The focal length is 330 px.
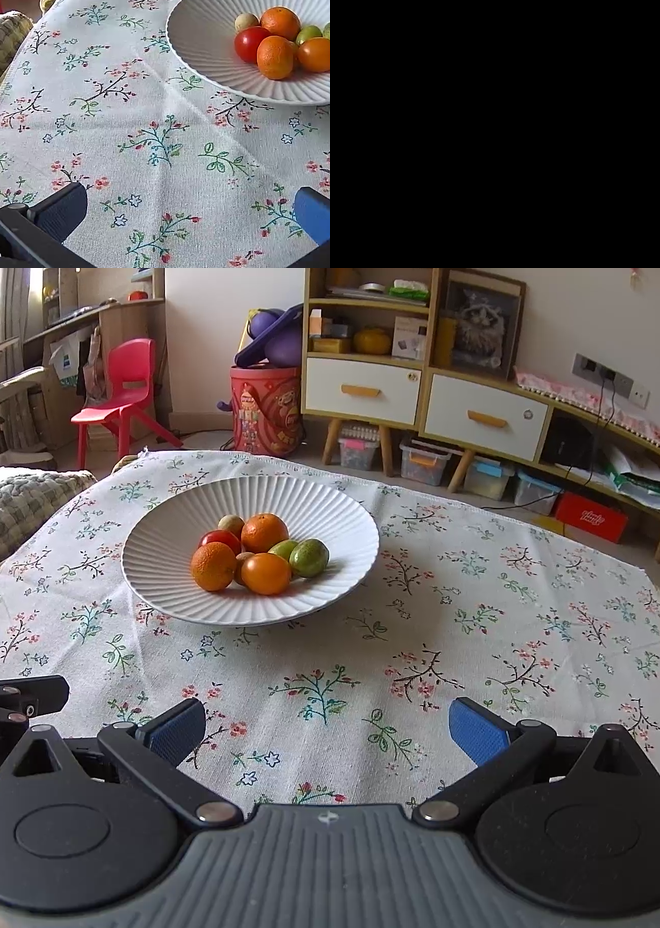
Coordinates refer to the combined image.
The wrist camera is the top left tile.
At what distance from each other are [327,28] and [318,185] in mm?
148

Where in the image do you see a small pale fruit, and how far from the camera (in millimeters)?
(246, 20), 294 millimeters

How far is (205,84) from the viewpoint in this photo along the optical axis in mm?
289

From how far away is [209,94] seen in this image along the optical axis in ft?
0.91

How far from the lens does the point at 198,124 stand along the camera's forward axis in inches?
10.25

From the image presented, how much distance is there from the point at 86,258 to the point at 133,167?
0.255 feet

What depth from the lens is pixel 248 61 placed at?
0.28 m

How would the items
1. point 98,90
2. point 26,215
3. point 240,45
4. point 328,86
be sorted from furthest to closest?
point 98,90
point 240,45
point 328,86
point 26,215

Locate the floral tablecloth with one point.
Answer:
(157, 142)

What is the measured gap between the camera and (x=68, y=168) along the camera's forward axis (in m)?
0.25

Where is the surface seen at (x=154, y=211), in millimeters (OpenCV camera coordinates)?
(-8, 54, 220)

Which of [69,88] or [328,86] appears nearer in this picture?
[328,86]

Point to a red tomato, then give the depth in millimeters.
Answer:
(249,44), 272 millimeters

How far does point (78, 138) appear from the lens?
0.883 feet

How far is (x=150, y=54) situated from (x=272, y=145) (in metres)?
0.16

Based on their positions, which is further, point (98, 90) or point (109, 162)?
point (98, 90)

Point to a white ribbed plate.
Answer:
[201, 40]

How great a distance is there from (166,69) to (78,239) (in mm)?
177

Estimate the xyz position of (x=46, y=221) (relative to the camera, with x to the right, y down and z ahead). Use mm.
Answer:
(-43, 32, 109)

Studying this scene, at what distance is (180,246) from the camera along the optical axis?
20.2 centimetres

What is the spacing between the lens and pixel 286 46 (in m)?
0.24
